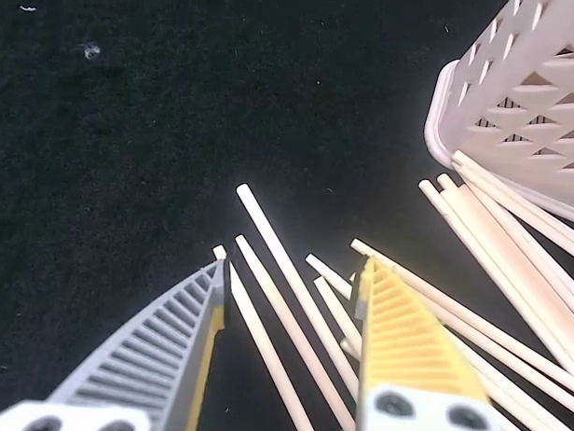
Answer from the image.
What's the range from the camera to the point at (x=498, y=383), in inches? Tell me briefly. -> 7.1 inches, roughly.
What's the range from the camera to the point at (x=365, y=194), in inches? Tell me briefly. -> 8.1 inches, roughly.
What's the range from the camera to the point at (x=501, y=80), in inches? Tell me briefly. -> 6.8 inches, roughly.
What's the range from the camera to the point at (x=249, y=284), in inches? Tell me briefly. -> 7.1 inches, roughly.
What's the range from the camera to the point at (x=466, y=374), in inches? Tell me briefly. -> 3.5 inches, roughly.
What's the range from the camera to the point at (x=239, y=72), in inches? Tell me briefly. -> 8.4 inches, roughly.
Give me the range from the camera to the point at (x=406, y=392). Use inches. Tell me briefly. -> About 3.1 inches from the camera.
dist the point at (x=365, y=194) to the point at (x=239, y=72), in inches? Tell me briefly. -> Estimated: 3.5 inches.
